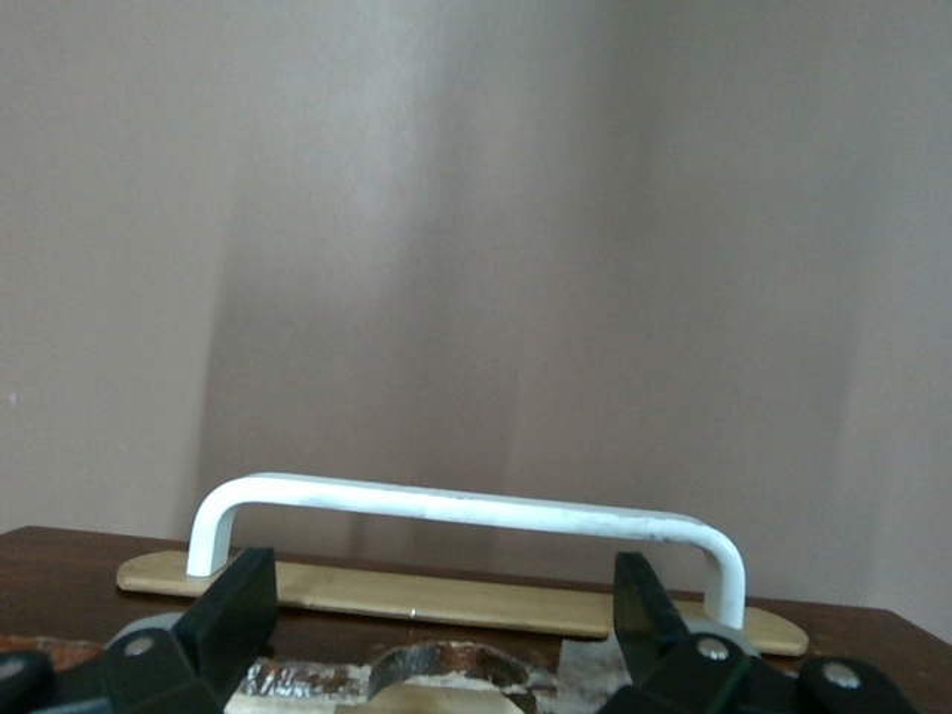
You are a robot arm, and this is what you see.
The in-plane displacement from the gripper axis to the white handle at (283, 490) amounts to 0.049 m left and 0.023 m up.
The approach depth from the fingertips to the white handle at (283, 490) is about 0.010 m.
